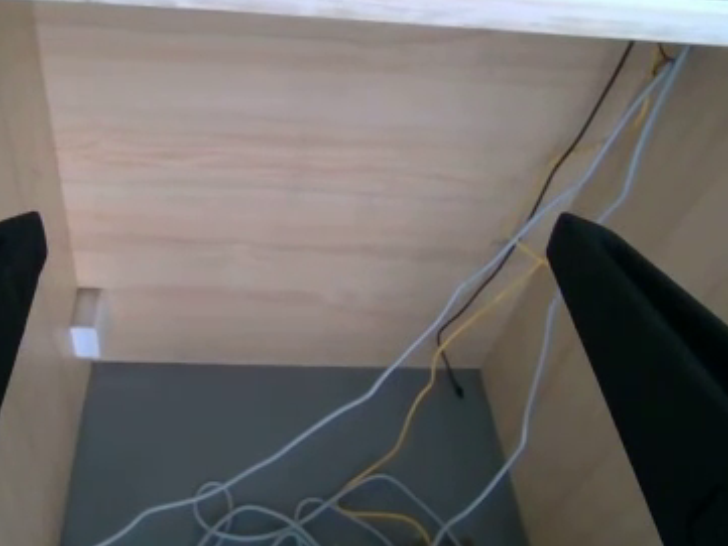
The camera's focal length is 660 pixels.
**Question:** What is the distance between the camera and the spot at pixel 301,164 (mm)?
**Answer:** 954 millimetres

**Question:** At what distance from the camera does the spot at pixel 357,101 appear (mm)?
**Answer:** 896 millimetres

**Question:** What distance separates the spot at pixel 468,379 from the camera (mm)?
**Answer:** 1358 millimetres

**Question:** Find the distance between the spot at pixel 487,53 and the camera. Answer in mm.
**Answer:** 876 millimetres

**Question:** If I'm looking through this camera, how far away is the spot at pixel 478,174 (mm)?
**Answer:** 1020 millimetres

**Question:** depth of the spot at pixel 79,17
Answer in mm.
**Answer:** 741 millimetres

**Question:** Give the depth of the spot at pixel 493,333 relative to the camera. Answer in mm.
**Answer:** 1292 millimetres

